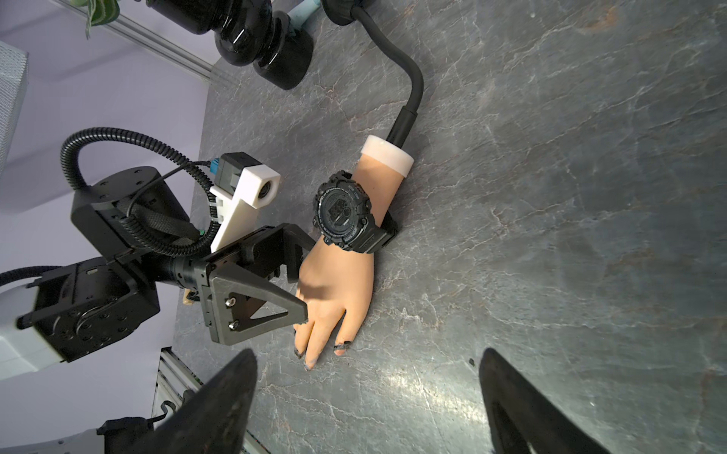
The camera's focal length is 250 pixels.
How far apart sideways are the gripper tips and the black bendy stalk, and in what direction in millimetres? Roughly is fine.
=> 46 right
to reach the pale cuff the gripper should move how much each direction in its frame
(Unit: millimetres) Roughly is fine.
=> 18 right, 37 up and 160 forward
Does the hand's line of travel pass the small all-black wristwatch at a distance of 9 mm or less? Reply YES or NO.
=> NO
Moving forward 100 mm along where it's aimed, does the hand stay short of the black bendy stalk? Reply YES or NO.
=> YES
